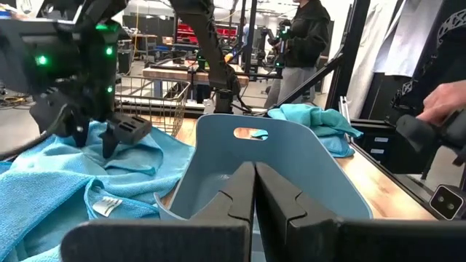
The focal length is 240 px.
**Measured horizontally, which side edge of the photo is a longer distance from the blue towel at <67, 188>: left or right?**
right

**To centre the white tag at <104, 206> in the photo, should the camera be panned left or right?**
left

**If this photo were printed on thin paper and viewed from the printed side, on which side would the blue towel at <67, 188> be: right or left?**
left

